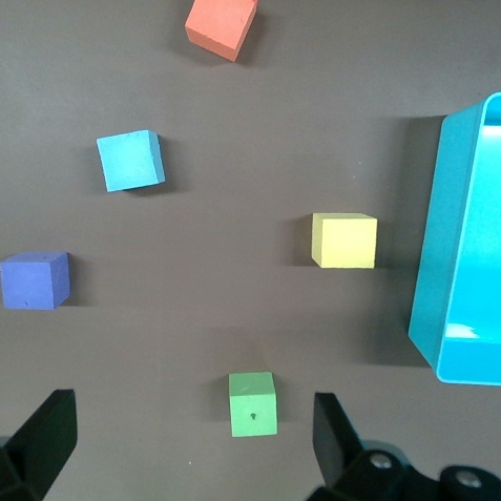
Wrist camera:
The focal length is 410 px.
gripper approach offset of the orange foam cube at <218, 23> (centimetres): 31
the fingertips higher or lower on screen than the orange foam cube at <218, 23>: lower
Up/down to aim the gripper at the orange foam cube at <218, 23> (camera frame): up
